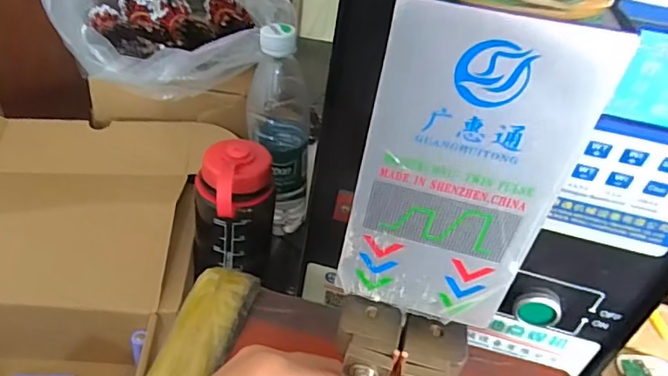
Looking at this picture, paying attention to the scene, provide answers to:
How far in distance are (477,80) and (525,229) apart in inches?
2.37

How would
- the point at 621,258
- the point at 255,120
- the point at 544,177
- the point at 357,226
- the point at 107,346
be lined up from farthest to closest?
the point at 255,120
the point at 107,346
the point at 621,258
the point at 357,226
the point at 544,177

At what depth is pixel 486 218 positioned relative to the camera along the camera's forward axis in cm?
19.7

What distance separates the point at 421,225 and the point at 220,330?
178mm

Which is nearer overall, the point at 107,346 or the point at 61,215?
the point at 107,346

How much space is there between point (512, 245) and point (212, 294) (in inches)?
8.43

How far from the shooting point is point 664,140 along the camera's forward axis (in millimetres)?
296

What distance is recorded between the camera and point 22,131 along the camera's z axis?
1.794ft

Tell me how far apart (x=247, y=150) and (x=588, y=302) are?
0.266 m

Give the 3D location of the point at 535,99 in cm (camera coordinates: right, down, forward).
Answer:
(6.1, -2.7, 17.0)

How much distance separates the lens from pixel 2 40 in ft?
1.966

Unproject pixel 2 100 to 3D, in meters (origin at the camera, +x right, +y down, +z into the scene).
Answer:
(-0.419, -0.109, 0.619)

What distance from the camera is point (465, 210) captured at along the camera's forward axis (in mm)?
197

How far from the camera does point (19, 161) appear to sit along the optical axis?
53.9 cm

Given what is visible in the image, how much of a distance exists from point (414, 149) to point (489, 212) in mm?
37

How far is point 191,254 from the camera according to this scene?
0.446 m

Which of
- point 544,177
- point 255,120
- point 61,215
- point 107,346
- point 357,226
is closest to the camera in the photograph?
point 544,177

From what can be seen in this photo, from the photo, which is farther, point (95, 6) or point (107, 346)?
point (95, 6)

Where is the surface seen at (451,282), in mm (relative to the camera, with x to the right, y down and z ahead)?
(47, 39, 217)

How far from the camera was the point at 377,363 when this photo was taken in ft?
0.730

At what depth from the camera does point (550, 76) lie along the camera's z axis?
0.544ft

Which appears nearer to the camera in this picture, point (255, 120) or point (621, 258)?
point (621, 258)

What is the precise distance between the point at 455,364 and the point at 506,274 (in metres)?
0.049
